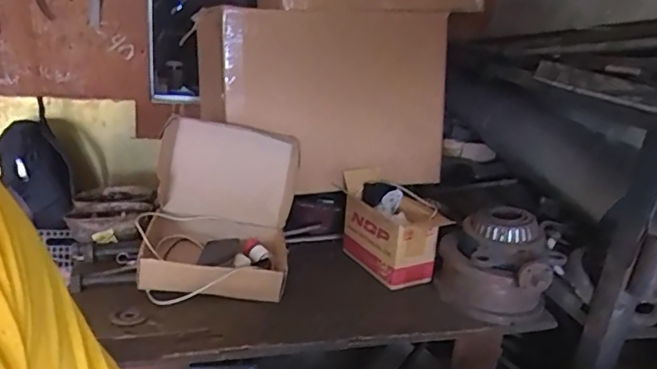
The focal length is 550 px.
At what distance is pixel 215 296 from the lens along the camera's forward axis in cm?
102.6

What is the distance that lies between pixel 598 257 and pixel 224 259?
76.7 cm

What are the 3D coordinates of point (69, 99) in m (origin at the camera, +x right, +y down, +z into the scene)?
(-0.810, -0.266, 1.710)

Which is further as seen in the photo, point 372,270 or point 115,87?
point 115,87

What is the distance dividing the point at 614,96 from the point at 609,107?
1.88 inches

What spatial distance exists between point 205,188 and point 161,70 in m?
1.109

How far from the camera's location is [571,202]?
1.344 metres

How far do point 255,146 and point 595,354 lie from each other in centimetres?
81.8

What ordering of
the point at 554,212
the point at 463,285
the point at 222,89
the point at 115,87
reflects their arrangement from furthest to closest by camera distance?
the point at 115,87
the point at 554,212
the point at 222,89
the point at 463,285

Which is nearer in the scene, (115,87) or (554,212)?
(554,212)

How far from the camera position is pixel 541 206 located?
139.9cm

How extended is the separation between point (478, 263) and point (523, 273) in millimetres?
82

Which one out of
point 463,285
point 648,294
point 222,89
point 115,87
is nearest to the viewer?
point 648,294

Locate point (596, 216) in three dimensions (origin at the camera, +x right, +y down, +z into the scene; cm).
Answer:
(63.0, 7.5, 128.1)

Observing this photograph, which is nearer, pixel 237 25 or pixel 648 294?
pixel 648 294

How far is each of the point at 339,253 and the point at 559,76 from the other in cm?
65.7

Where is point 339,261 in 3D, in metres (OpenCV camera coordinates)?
(0.026, 0.190, 1.353)

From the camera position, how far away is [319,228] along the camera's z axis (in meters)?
1.342

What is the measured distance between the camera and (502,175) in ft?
5.431

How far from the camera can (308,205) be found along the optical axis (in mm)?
1356

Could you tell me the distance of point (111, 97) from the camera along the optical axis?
169.7cm

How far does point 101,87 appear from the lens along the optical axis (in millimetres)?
1696

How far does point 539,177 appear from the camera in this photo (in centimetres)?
148.4
